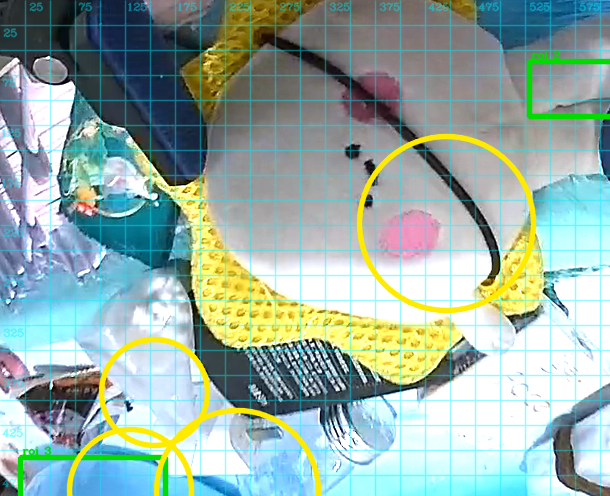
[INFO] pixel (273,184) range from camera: 10.7 cm
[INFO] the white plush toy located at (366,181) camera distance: 10.1 cm
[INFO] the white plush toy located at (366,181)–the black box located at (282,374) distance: 10.3 cm
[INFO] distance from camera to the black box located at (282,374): 18.4 cm
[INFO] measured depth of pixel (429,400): 18.3 cm
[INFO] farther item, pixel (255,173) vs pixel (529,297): Pixel (529,297)
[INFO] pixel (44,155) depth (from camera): 18.2 cm
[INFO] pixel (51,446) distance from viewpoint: 29.4 cm
